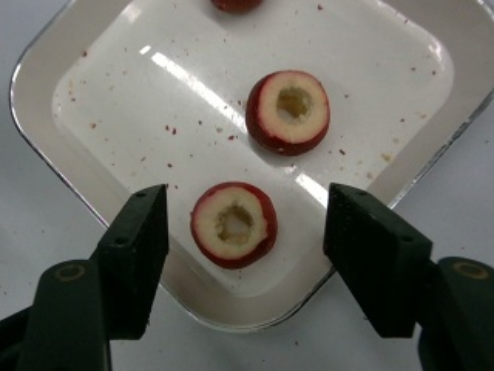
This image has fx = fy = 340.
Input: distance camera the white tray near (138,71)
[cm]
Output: about 15 cm
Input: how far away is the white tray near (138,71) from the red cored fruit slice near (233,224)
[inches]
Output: about 3 in
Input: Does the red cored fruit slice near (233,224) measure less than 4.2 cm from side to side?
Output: yes
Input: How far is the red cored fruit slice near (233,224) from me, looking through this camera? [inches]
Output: about 5 in
